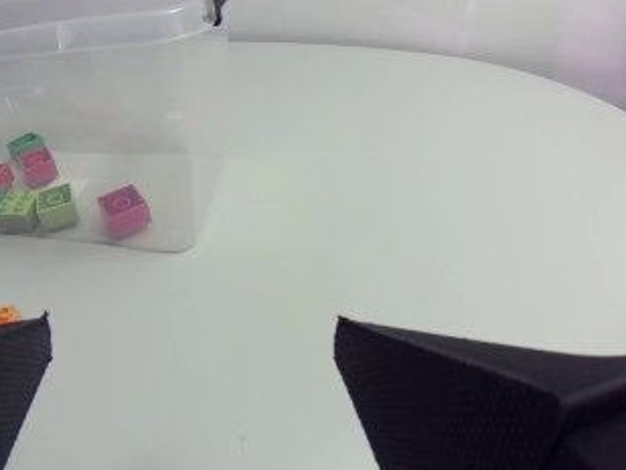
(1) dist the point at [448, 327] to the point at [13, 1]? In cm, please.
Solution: Estimated: 46.3 cm.
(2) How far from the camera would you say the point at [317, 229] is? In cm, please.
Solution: Somewhere near 35.0 cm.
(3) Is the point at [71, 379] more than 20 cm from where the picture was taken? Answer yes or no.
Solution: Yes
